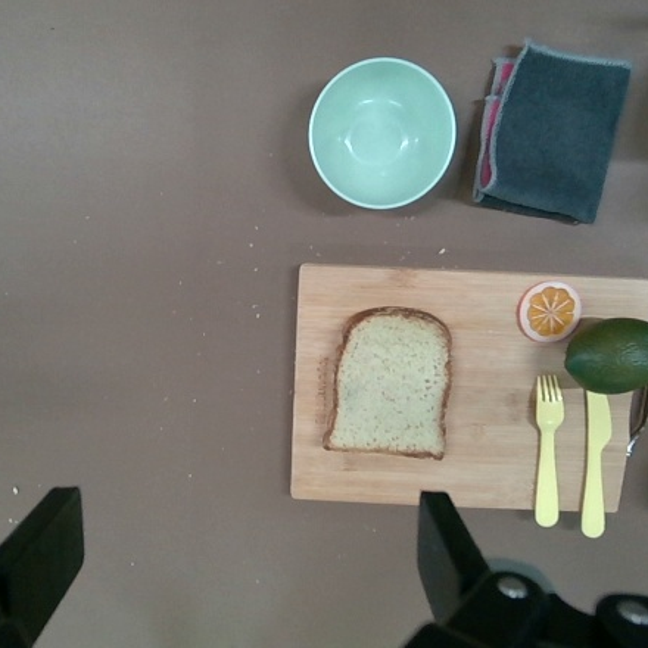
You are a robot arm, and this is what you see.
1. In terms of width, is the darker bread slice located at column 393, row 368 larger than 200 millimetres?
no
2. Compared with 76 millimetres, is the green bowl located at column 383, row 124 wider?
yes
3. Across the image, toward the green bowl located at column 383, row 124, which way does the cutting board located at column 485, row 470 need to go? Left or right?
left
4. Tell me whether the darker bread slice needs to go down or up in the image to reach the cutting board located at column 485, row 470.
down
